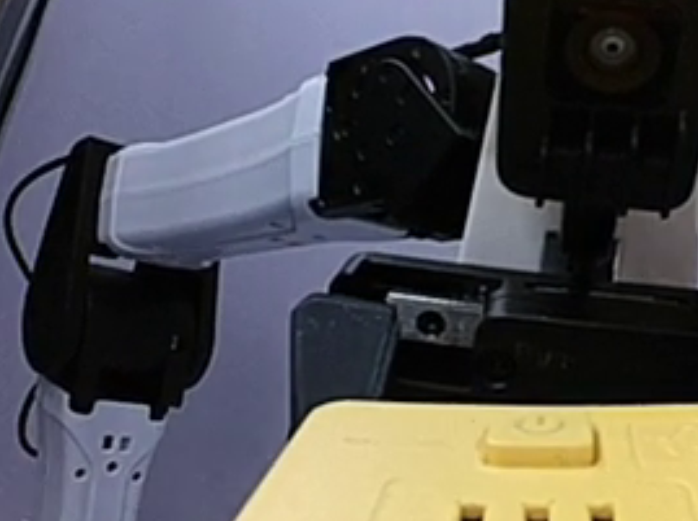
1. please estimate depth for point x=3, y=358
Measure in inches. Answer in JSON.
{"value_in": 27.2}
2. What's the distance between point x=579, y=120 and point x=572, y=47, in inches? Answer in JSON.
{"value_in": 0.5}
3. Let me know the depth of point x=55, y=71. Measure in inches. Answer in JSON.
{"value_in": 25.3}
4. which one closer to camera, point x=294, y=19 or point x=579, y=120? Answer in JSON.
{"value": "point x=579, y=120"}
5. camera to point x=455, y=125 longer than camera to point x=336, y=229? Answer in JSON.
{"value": false}
6. Point x=55, y=71 and point x=455, y=125: distance, in inches? Answer in JSON.
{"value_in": 18.4}
7. Camera-to-point x=572, y=47 range, in inches? Answer in JSON.
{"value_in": 5.1}
